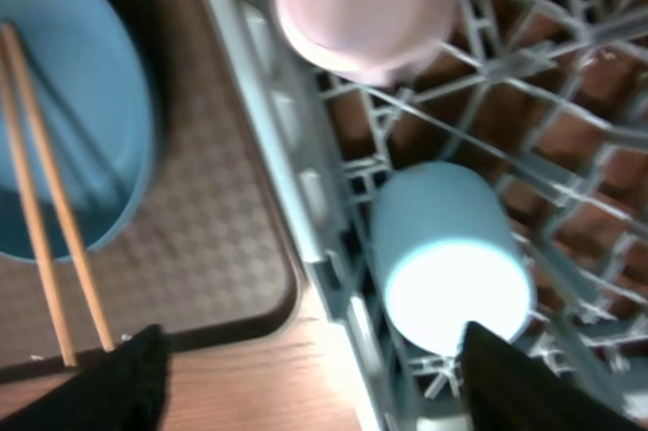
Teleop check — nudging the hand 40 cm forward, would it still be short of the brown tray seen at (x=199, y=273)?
No.
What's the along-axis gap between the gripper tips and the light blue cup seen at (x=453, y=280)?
6.5 cm.
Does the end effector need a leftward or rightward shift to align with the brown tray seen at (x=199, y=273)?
Left.
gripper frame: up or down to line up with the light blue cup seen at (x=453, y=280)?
Down.
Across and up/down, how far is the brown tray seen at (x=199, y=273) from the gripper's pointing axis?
8.0 cm to the left / 10.2 cm down.
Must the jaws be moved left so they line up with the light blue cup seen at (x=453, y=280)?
No.
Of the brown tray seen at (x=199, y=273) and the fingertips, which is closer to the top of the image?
The brown tray seen at (x=199, y=273).
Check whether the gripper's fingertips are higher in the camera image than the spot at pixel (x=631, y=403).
Yes.
